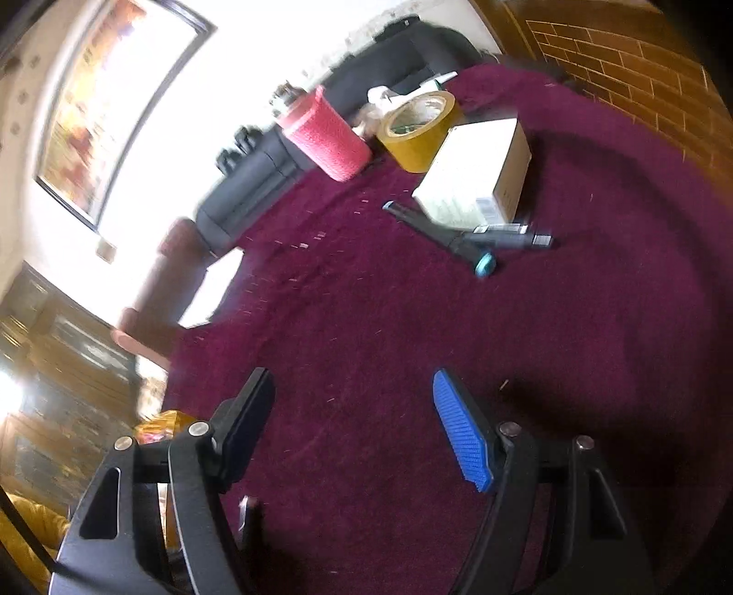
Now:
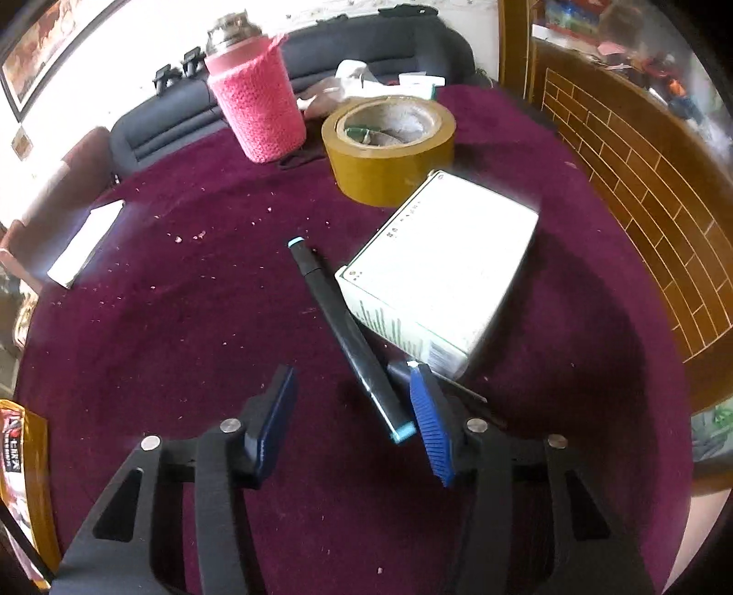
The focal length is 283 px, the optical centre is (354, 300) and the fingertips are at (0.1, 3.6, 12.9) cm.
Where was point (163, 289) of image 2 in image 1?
[301, 276]
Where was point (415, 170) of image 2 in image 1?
[440, 132]
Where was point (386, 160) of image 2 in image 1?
[423, 134]
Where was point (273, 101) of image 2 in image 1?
[336, 133]
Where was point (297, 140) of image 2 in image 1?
[365, 155]
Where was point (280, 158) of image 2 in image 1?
[358, 170]
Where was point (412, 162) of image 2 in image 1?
[438, 129]
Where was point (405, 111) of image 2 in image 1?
[424, 105]
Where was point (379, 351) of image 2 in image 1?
[456, 231]
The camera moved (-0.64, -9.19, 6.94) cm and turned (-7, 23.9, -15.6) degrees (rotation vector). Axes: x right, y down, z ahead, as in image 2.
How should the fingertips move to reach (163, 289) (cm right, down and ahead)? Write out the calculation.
In image 1: (301, 276)
Lens distortion: noticeable, but triangulation still works here
Without the rotation = (301, 276) rotated by (7, -23.9, 15.6) degrees = (174, 198)
Shift in y = 198 - 289 = -91 px
Pixels from centre = 198 - 300 = -102 px
Depth = (focal length · move down - pixels from centre · move ahead) / shift = (283 · (-9.19) - (-102) · 6.94) / (-91) = (-2600.77 - (-707.88)) / (-91) = -1892.89 / (-91) = 20.8 cm
Right of the camera ≈ -16.9 cm
Down from the camera ≈ -1.0 cm
From the fingertips = (right, down, depth) - fingertips = (-16.9, -1.0, 20.8) - (0.1, 3.6, 12.9) = (-17.0, -4.6, 7.9) cm
Between the fingers? no
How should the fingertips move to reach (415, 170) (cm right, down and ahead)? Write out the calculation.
In image 1: (440, 132)
Lens distortion: too large to triangulate
Estimated depth ≈ 17.2 cm
Right of the camera ≈ 4.1 cm
Down from the camera ≈ -8.8 cm
From the fingertips = (right, down, depth) - fingertips = (4.1, -8.8, 17.2) - (0.1, 3.6, 12.9) = (4.0, -12.4, 4.3) cm
Between the fingers? no
